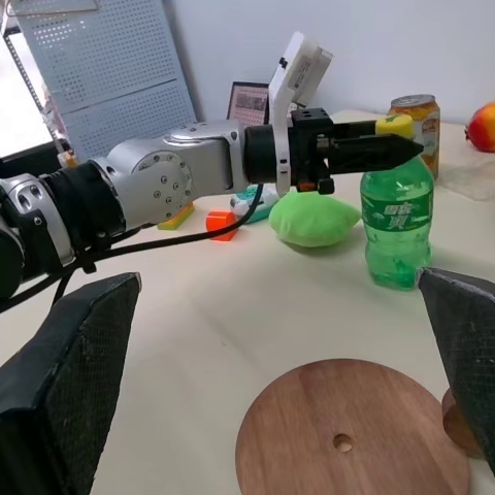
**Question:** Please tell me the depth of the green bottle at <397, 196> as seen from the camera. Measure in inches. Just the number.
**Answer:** 13.2

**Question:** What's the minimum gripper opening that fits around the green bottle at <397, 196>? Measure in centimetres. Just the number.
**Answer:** 5.6

